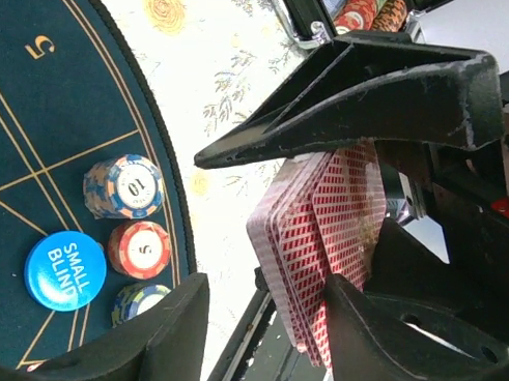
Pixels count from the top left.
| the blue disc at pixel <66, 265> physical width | 4.8 cm. |
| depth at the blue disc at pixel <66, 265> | 27.5 cm. |
